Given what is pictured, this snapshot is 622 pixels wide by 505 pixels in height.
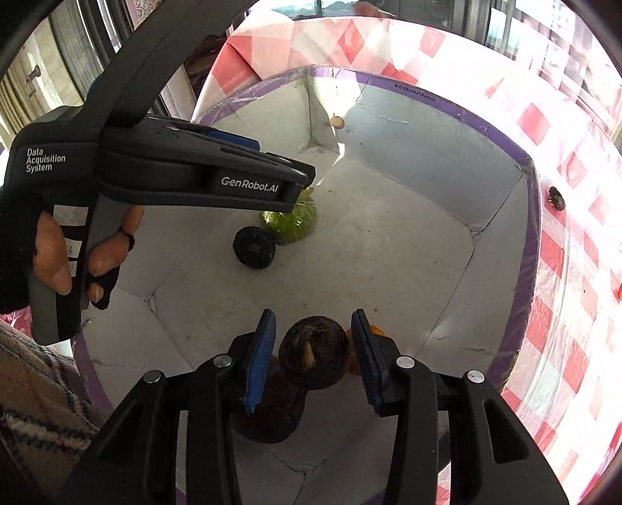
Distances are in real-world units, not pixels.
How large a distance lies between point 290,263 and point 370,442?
0.578 ft

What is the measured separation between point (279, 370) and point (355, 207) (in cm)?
17.8

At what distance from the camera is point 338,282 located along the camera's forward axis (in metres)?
0.214

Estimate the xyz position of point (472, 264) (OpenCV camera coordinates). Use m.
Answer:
(0.154, 0.006, 0.194)

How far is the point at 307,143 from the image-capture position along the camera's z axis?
0.944 feet

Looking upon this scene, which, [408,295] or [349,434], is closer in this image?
[349,434]

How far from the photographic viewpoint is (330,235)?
236 millimetres

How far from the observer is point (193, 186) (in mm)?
71

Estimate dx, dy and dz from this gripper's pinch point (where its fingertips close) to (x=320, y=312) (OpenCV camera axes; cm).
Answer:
(0.6, 1.0, 7.3)

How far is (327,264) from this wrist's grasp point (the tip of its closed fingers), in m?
0.099

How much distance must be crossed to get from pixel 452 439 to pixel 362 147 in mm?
280

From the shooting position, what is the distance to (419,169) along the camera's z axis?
22.3 centimetres

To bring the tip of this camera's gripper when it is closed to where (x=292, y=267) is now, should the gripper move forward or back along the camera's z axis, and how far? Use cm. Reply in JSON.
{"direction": "forward", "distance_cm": 9.5}

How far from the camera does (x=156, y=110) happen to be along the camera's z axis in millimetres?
714

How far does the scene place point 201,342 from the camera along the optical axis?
7.83 inches

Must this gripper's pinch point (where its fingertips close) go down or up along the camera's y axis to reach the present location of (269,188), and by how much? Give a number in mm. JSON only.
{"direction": "up", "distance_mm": 65}

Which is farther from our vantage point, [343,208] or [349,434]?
[343,208]

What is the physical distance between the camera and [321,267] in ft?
0.726

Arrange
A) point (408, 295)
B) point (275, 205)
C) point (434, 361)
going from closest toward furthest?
point (275, 205)
point (434, 361)
point (408, 295)

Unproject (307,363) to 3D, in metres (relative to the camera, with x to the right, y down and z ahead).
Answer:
(-0.002, 0.044, 0.094)

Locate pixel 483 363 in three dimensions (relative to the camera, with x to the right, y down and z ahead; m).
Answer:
(0.083, 0.051, 0.086)

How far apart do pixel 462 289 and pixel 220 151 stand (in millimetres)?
212

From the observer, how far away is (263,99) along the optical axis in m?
0.196

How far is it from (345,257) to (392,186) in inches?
4.21

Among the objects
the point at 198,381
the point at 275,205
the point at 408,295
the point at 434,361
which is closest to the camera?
the point at 198,381

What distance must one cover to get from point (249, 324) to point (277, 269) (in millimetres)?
57
